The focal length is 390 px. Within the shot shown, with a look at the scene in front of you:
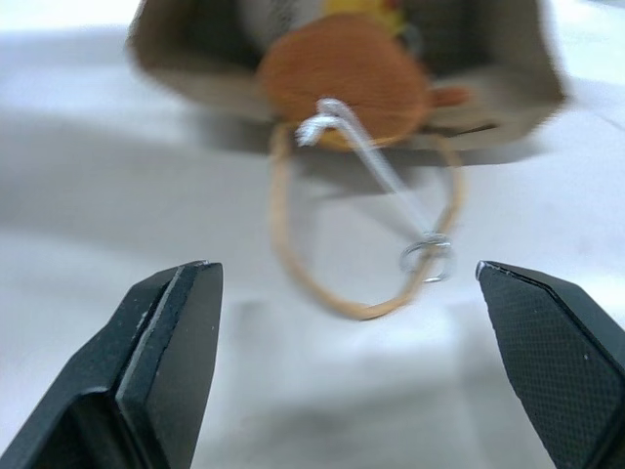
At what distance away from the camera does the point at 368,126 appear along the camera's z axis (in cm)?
14.6

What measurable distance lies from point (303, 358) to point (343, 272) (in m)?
0.037

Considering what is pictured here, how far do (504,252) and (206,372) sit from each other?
12.1 centimetres

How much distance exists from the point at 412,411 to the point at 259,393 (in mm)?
45

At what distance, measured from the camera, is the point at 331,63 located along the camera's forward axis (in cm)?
14.5

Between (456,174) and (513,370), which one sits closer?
(513,370)

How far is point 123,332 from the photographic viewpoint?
0.208 feet

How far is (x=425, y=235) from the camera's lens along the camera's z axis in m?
0.155

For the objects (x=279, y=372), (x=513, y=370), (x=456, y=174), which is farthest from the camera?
(x=456, y=174)

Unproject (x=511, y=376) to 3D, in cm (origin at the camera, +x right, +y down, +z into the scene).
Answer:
(4.7, 3.3, 8.7)

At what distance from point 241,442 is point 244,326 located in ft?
0.117

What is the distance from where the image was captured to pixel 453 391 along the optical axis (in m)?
0.113

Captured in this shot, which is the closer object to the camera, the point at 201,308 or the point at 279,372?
the point at 201,308

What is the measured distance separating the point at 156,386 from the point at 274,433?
0.059m

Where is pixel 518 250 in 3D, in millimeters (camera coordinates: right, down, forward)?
(83, 7, 151)

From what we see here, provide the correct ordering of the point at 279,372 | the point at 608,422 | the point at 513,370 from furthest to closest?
the point at 279,372 → the point at 513,370 → the point at 608,422

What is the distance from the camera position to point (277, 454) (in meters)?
0.103

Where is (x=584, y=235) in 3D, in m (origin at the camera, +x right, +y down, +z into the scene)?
(0.115, 0.001, 0.158)

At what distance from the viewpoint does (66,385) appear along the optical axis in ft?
0.186

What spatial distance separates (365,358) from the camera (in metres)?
0.122

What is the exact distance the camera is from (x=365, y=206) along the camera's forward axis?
0.165m

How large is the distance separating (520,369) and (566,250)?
0.093 m
